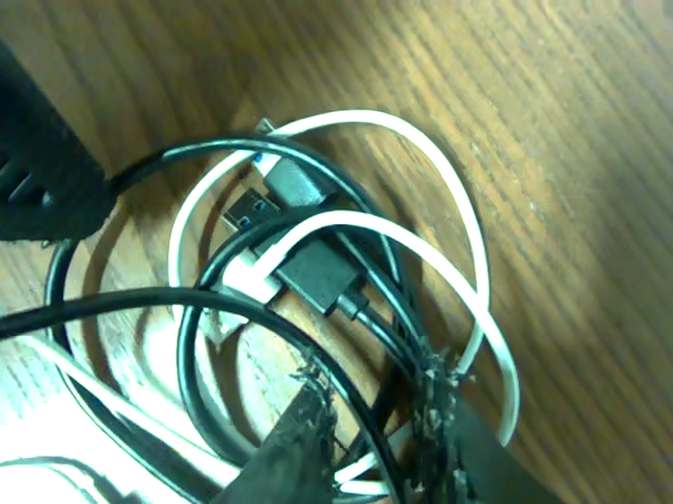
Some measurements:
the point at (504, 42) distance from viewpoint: 137 millimeters
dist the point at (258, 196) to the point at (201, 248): 23 millimeters
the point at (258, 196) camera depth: 128 millimeters
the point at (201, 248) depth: 132 millimeters
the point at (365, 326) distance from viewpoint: 118 millimeters
